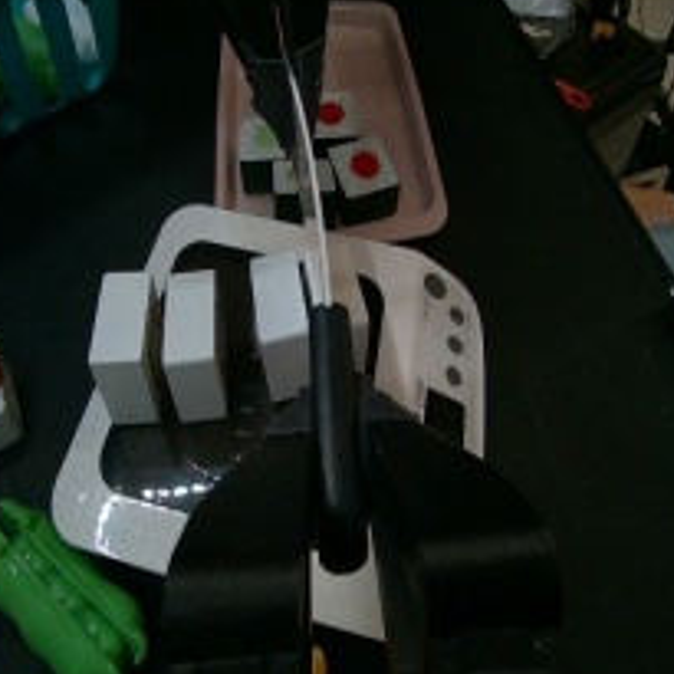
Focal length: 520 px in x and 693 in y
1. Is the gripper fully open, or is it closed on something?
The gripper is closed on something.
2. Of the green pea pod at (44, 586) and pixel (31, 448), is the latter farther from the camera?
yes
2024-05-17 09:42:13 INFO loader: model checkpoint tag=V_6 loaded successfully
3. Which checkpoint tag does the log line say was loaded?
The log line says the checkpoint tag V_6 was loaded.
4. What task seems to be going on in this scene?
The robot seems to be using a knife to cut or separate white blocks on a white-rimmed board, perhaps as a pretend cooking task.
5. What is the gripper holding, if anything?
A knife with a black handle
